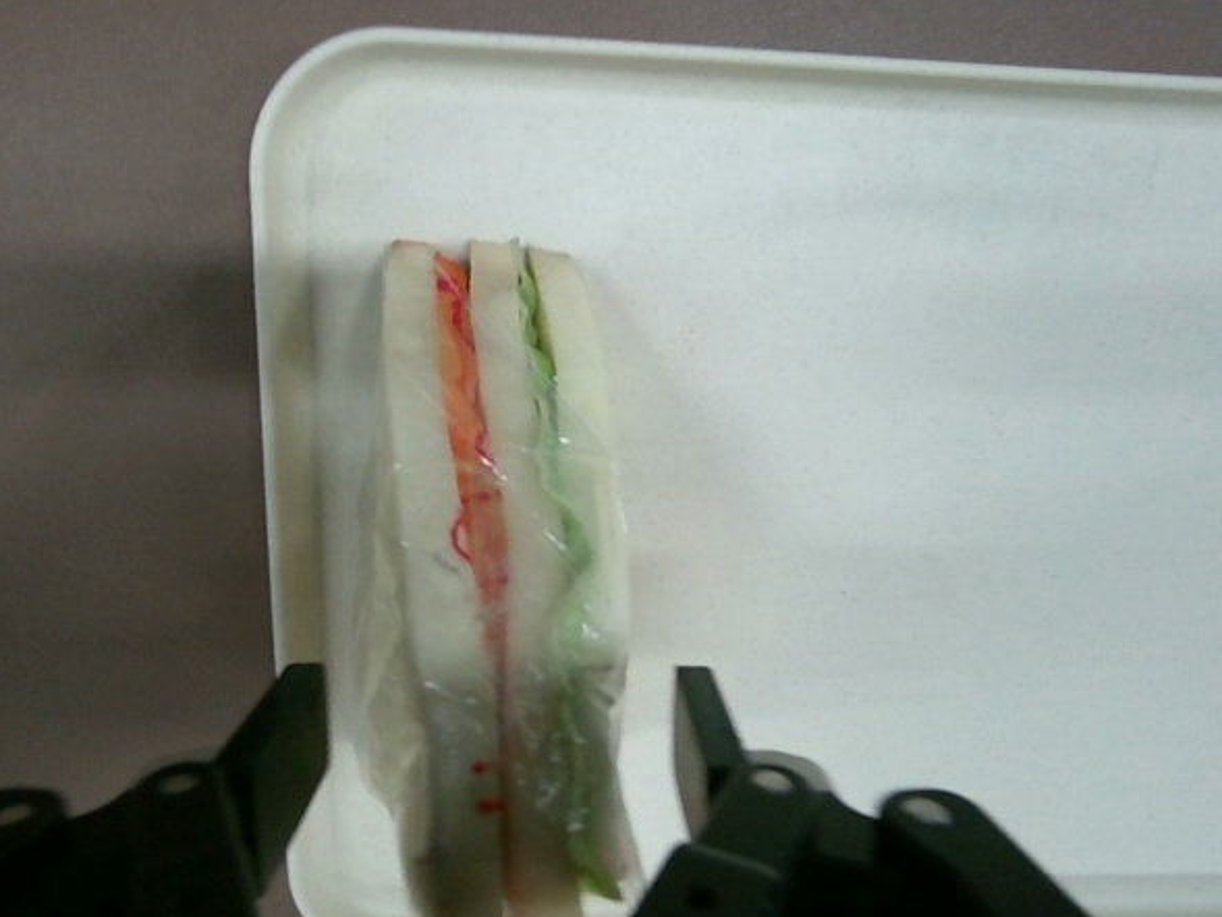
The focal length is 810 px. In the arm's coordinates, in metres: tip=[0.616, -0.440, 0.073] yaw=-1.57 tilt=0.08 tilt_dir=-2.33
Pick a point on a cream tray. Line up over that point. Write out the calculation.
Cream tray: at (893, 447)
Where the gripper would land: (504, 693)
Offset right in the image ≈ 0.111 m
Offset up in the image ≈ 0.032 m
Image right, in the arm's axes = (cos(yaw), sin(yaw)) = (cos(-1.57), sin(-1.57)) = (0.001, -1.000)
Image up, in the arm's axes = (-sin(yaw), cos(yaw)) = (1.000, 0.001)
Move = offset right * image right + offset up * image up = 0.111 * (0.001, -1.000) + 0.032 * (1.000, 0.001) = (0.032, -0.111) m
Target = tip + move = (0.616, -0.440) + (0.032, -0.111) = (0.648, -0.551) m
Length of the move = sqrt(0.032^2 + (-0.111)^2) = 0.116 m
Lined up before the move (within 0.02 m)? 0.116 >= 0.02, so no
